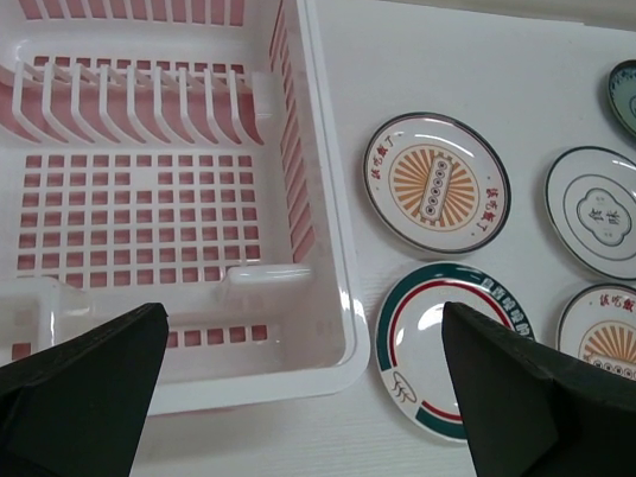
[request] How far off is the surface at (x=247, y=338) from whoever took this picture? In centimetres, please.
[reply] roughly 42.5 cm
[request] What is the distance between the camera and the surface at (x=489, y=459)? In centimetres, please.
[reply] roughly 10.7 cm
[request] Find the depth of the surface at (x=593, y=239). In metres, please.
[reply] roughly 0.561 m
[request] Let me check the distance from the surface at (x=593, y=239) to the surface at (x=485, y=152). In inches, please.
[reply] roughly 6.7 in
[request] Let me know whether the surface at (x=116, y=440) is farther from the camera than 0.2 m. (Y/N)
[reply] N
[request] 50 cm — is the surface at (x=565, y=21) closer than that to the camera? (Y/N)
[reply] N
